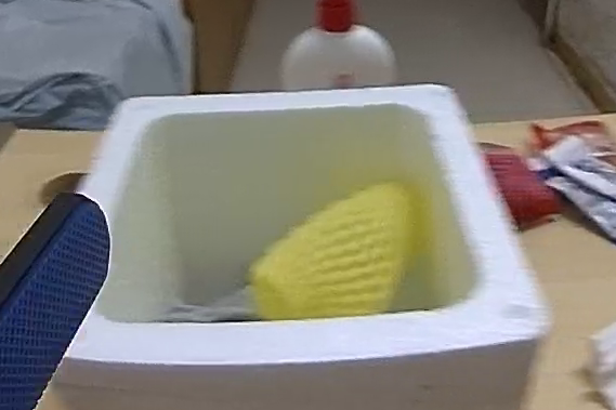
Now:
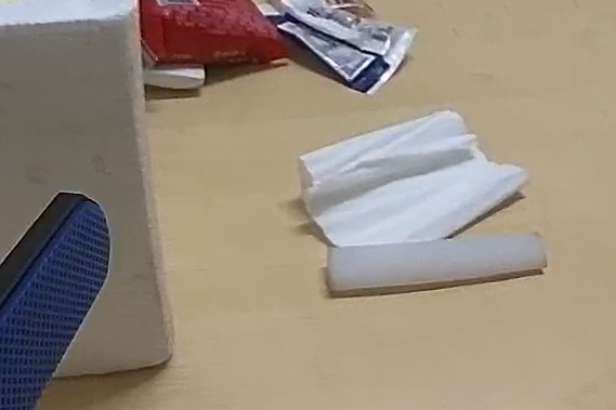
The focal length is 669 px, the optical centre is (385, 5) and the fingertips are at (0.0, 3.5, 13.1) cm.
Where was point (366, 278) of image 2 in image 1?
out of view
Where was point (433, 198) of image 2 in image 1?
out of view
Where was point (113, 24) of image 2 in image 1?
[530, 338]
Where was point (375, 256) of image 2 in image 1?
out of view
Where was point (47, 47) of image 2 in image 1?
[472, 359]
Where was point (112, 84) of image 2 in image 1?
[519, 376]
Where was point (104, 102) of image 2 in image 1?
[509, 387]
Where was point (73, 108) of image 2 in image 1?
[481, 394]
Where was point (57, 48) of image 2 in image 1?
[481, 359]
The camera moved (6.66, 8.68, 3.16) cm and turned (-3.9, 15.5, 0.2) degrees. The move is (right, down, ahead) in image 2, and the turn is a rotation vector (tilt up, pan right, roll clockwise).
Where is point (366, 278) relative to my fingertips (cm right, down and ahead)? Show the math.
Same point in image 1: out of view, so can't triangulate
Depth by eye ≈ 28.7 cm
Right of the camera ≈ -0.8 cm
Down from the camera ≈ 12.5 cm
From the fingertips = (right, down, depth) − fingertips = (-0.8, 12.5, 28.7) − (0.0, 3.5, 13.1) = (-0.8, 9.0, 15.6) cm
Between the fingers? no
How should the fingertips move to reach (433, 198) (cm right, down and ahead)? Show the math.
Same point in image 1: out of view, so can't triangulate
Depth by eye ≈ 34.6 cm
Right of the camera ≈ 2.6 cm
Down from the camera ≈ 10.3 cm
From the fingertips = (right, down, depth) − fingertips = (2.6, 10.3, 34.6) − (0.0, 3.5, 13.1) = (2.6, 6.8, 21.5) cm
Between the fingers? no
